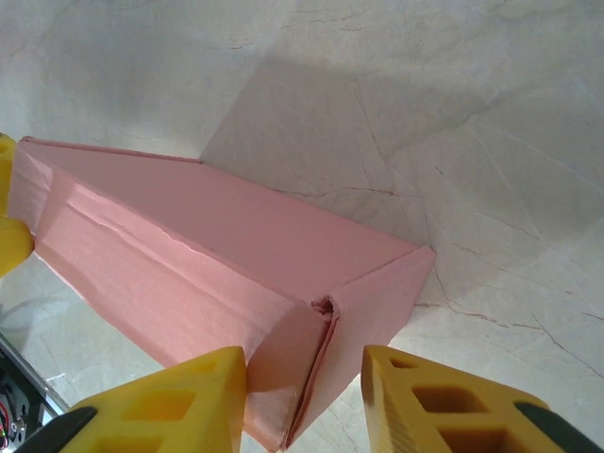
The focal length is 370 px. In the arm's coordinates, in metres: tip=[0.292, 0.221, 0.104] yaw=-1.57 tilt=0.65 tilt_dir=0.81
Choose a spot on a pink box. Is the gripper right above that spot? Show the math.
Pink box: at (195, 259)
Spot straight below the gripper: (303, 367)
Gap right in the image ~ -0.029 m
Gap up in the image ~ 0.027 m
Image right, in the arm's axes = (cos(yaw), sin(yaw)) = (cos(-1.57), sin(-1.57)) = (0.001, -1.000)
Image up, in the arm's axes = (-sin(yaw), cos(yaw)) = (1.000, 0.001)
Move = gap right * image right + gap up * image up = -0.029 * (0.001, -1.000) + 0.027 * (1.000, 0.001) = (0.027, 0.029) m
New position = tip + move = (0.292, 0.221) + (0.027, 0.029) = (0.319, 0.250) m
Length of the move = sqrt(0.027**2 + 0.029**2) = 0.040 m
Lined up (within 0.02 m)? 0.040 >= 0.02, so no
